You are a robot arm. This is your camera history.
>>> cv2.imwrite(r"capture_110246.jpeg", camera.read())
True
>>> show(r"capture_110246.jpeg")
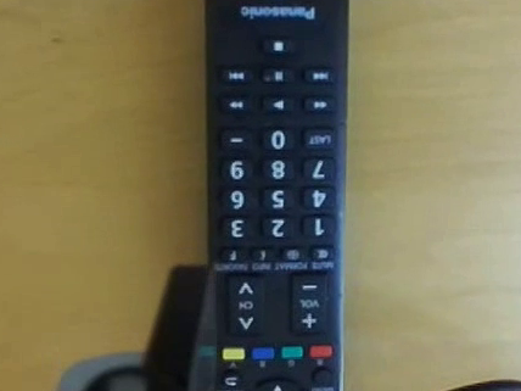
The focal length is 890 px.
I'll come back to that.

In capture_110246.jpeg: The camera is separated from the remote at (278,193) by 31.4cm.
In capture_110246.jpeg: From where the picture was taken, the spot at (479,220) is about 35.2cm away.
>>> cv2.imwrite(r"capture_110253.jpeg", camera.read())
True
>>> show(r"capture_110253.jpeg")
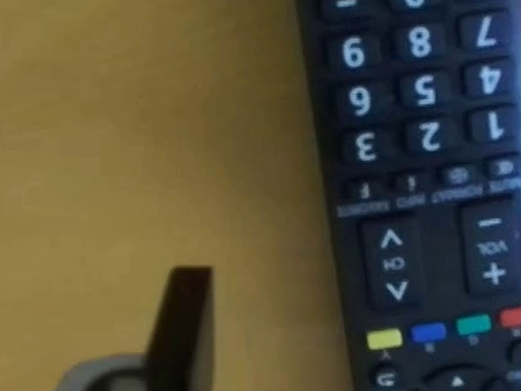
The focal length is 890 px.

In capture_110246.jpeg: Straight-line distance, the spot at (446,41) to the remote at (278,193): 8.9cm.
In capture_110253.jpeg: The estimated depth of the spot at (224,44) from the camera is 21.8cm.
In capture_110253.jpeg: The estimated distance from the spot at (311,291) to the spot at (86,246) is 6.0cm.
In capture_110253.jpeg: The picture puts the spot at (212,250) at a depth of 23.3cm.
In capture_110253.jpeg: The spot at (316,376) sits 24.5cm from the camera.
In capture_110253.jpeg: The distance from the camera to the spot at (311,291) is 23.7cm.
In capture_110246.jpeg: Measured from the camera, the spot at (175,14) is 32.8cm away.
